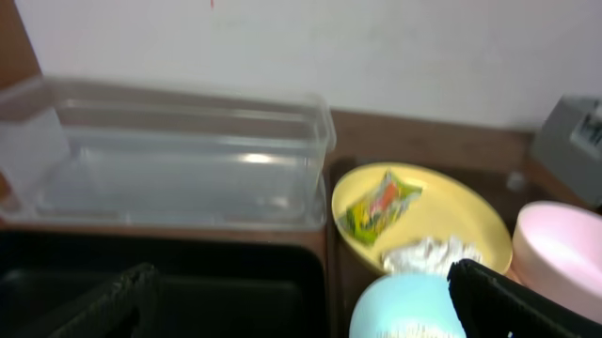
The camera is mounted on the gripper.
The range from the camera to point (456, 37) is 520 mm.
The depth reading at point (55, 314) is 61 mm.
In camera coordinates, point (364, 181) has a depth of 378 mm.
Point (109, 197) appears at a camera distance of 327 mm.
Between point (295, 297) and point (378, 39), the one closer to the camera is point (295, 297).
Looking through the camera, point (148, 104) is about 387 mm away.
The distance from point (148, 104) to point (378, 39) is 385 mm.
